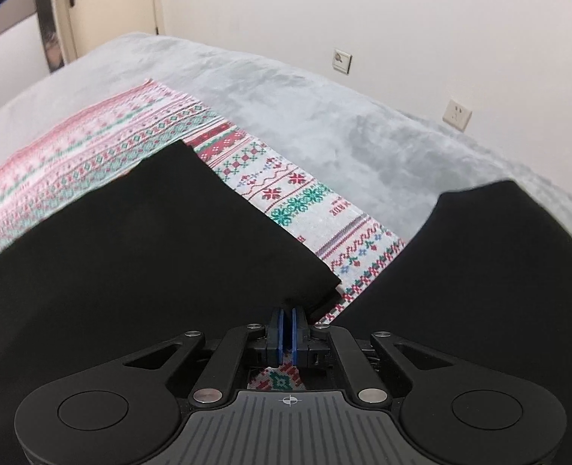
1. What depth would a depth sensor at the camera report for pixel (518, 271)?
Approx. 5.1 inches
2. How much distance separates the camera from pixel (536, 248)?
Approx. 5.1 inches
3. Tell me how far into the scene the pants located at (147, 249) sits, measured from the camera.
Approx. 7.3 inches
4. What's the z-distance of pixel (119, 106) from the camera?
Approx. 14.0 inches
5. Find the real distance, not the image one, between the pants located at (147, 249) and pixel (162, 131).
Approx. 6.8 inches
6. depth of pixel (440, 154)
Approx. 9.4 inches
